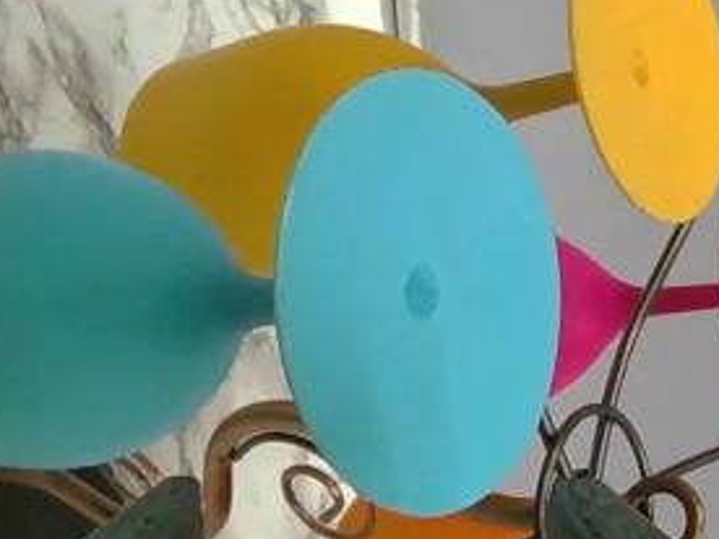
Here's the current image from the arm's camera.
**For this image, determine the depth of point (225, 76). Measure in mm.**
Approx. 309 mm

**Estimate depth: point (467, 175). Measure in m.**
Approx. 0.184 m

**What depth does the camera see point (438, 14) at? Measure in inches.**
Approx. 29.1 in

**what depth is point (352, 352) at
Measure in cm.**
Approx. 16.2 cm

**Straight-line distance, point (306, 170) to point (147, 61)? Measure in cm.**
Approx. 42.6 cm

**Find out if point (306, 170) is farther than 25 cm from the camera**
No

